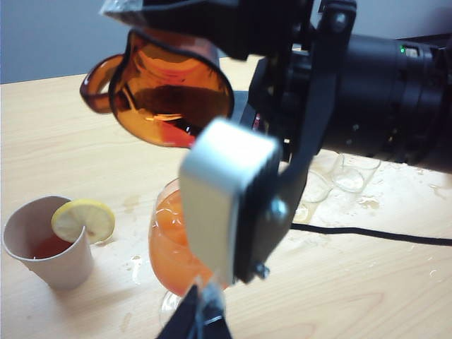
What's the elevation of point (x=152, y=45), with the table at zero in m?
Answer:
0.31 m.
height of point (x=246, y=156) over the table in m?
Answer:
0.32 m.
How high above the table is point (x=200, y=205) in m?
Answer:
0.30 m.
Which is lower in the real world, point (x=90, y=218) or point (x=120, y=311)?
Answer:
Point (x=120, y=311).
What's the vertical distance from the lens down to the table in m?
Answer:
0.38 m.
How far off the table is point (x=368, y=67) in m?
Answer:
0.31 m.
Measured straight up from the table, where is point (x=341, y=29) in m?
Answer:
0.33 m.
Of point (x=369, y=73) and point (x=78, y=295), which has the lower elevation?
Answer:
Point (x=78, y=295).
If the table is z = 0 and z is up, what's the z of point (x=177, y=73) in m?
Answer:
0.30 m.
